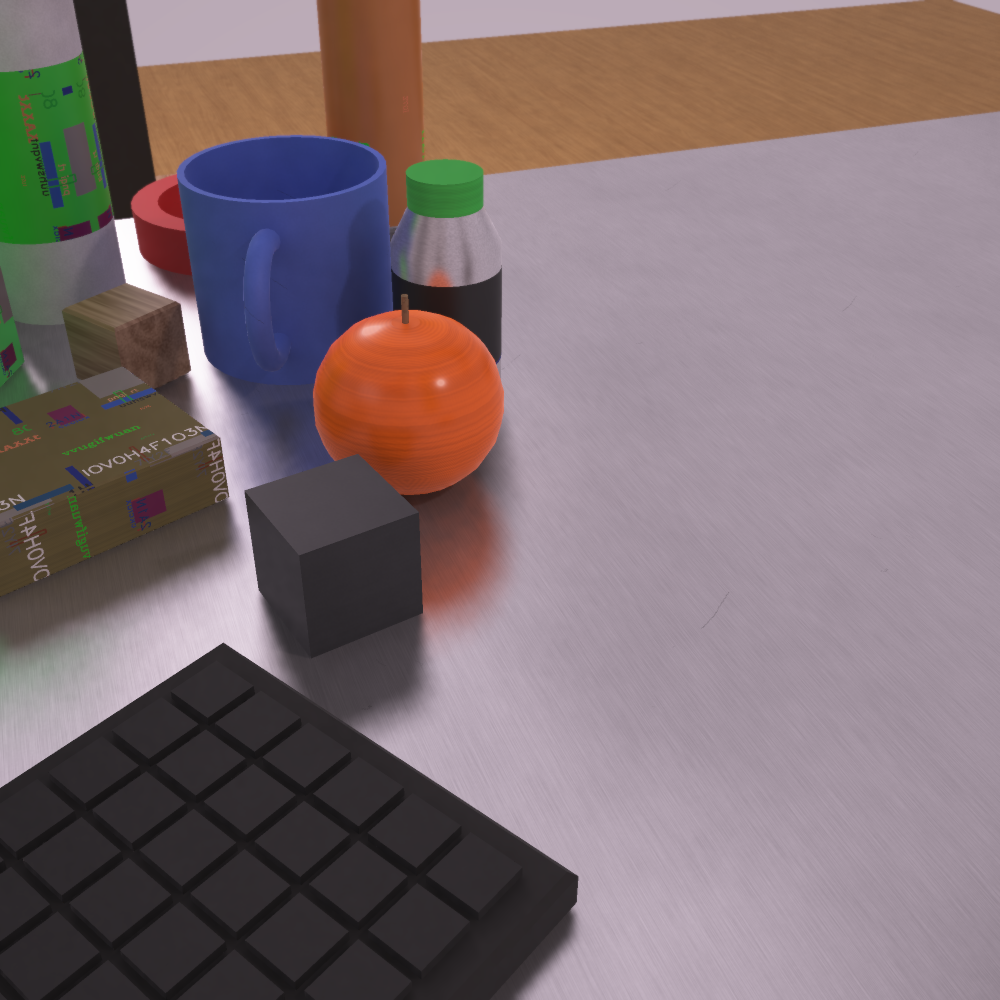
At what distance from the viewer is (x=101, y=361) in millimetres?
478

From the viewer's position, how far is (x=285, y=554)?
0.34m

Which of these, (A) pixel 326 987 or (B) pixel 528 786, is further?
(B) pixel 528 786

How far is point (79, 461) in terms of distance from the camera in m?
0.39

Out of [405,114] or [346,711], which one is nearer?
[346,711]

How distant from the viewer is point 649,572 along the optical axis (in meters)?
0.39

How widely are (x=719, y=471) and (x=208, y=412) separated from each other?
0.686ft

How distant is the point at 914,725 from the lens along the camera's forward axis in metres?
0.33

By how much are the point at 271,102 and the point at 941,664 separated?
4270 mm

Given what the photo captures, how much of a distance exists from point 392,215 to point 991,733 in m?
0.43

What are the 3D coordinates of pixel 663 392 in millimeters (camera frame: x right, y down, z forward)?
(70, -46, 492)

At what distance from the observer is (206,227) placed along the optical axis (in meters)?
0.47

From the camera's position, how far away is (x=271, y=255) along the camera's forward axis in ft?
1.45

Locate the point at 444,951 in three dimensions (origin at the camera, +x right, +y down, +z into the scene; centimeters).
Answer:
(-1.2, 9.9, 25.2)

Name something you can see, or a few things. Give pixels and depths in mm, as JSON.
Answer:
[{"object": "mug", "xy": [300, 243], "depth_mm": 461}, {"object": "block", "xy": [336, 553], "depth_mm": 337}]

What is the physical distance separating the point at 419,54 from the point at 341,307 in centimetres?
19.4

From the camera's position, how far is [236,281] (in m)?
0.47

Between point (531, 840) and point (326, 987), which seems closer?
point (326, 987)
